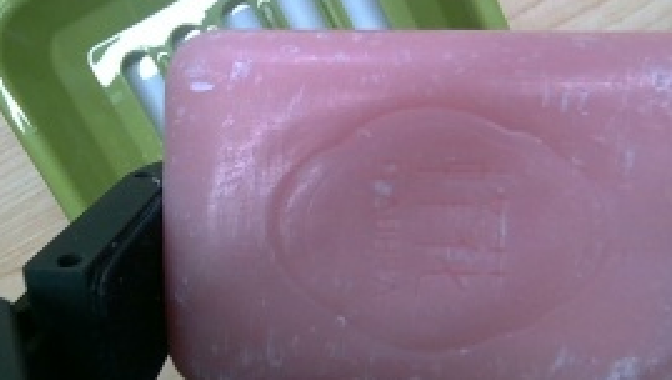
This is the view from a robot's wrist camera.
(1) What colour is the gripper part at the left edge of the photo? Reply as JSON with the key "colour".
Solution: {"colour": "black"}
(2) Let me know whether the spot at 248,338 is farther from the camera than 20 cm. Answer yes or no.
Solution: No.
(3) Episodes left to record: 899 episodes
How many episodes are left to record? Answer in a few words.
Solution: 899 episodes
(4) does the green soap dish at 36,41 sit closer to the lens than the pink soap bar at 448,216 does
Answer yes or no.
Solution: No.
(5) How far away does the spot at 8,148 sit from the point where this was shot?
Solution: 19 cm.
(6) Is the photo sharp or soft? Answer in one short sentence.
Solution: The photo is somewhat soft and lacks fine detail.
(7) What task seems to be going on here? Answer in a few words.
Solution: Handling a bar of soap near its dish
